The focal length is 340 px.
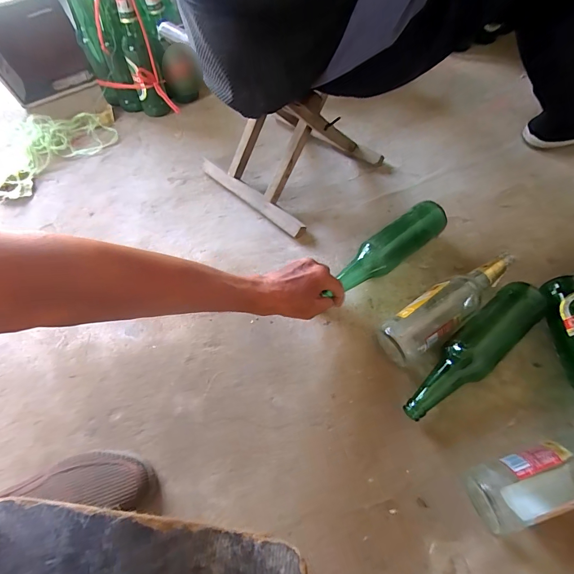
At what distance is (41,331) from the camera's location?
59.5 centimetres

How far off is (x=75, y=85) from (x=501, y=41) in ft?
4.278

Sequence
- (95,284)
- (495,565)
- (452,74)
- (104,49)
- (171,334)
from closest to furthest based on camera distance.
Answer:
1. (95,284)
2. (495,565)
3. (171,334)
4. (104,49)
5. (452,74)

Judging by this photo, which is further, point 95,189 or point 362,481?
point 95,189

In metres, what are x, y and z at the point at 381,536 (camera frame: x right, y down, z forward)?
(0.119, 0.313, 0.431)

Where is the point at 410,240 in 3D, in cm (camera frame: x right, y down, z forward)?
(21.7, -8.1, 60.3)

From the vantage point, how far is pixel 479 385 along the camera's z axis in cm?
51.0

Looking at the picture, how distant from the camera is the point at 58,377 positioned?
22.18 inches

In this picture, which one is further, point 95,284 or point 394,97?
point 394,97

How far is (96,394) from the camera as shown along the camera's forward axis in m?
0.547

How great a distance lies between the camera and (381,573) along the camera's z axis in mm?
414

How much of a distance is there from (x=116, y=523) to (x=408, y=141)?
2.847 ft

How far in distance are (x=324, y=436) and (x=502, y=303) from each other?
334mm

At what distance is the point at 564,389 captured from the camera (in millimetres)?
506

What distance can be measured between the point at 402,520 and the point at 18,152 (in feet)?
3.798

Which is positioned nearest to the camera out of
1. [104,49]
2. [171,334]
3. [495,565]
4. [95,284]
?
[95,284]

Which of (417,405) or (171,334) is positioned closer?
(417,405)

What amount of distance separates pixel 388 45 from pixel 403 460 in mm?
511

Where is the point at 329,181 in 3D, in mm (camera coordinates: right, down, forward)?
(94, -234, 762)

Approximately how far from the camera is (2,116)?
1068 mm

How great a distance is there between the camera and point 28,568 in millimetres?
253

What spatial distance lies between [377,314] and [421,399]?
15.8 centimetres

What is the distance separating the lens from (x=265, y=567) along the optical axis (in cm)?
24.7
